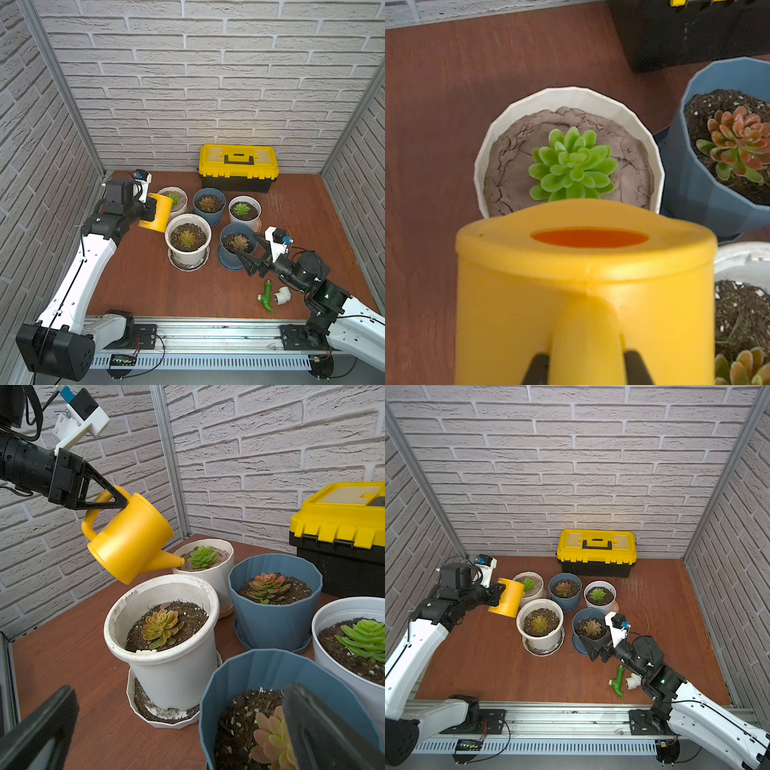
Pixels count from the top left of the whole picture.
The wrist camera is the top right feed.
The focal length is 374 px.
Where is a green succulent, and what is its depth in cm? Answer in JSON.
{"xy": [572, 165], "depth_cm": 28.1}
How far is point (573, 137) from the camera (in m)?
0.292
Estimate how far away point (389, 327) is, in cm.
33.6
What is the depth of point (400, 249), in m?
0.367
